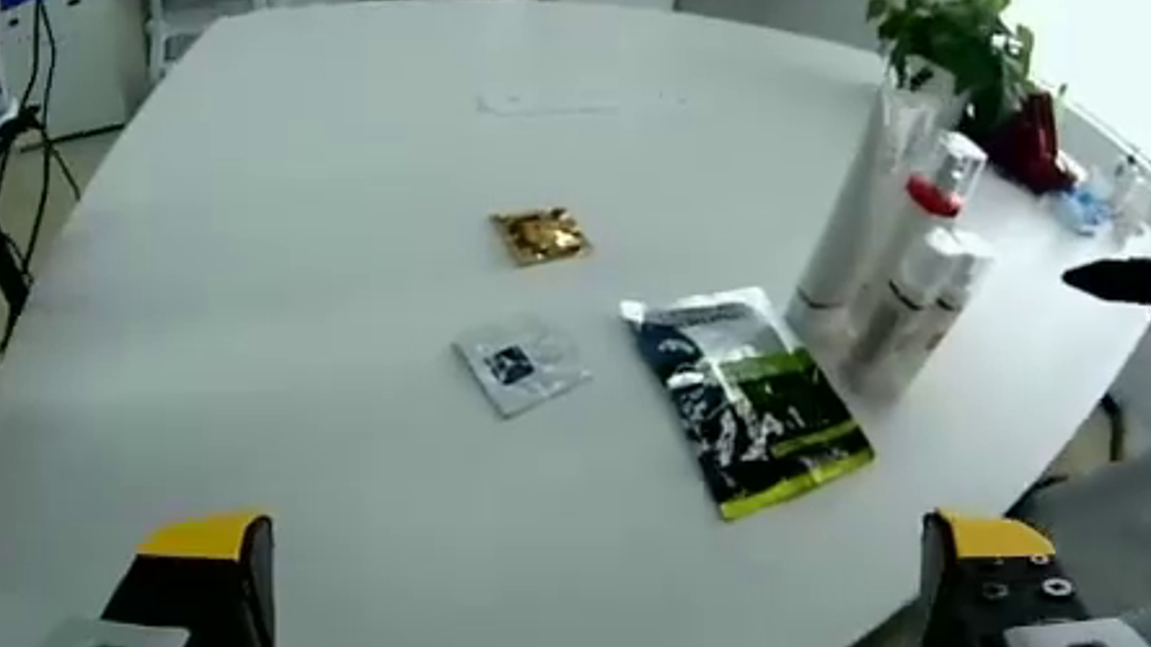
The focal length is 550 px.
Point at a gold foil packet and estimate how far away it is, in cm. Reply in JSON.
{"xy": [541, 236], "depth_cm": 41.5}
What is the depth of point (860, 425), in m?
0.315
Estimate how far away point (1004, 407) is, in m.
0.344
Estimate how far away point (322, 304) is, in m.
0.323
